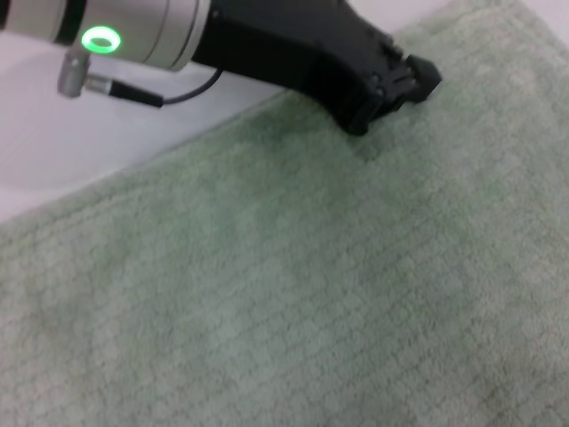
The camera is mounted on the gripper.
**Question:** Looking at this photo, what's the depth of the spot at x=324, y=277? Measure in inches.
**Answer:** I'd estimate 10.3 in.

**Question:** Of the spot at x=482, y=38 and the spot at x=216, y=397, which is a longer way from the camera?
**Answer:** The farther one is the spot at x=482, y=38.

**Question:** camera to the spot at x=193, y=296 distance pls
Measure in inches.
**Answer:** Around 10.2 in.

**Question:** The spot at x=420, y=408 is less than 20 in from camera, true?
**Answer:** Yes.

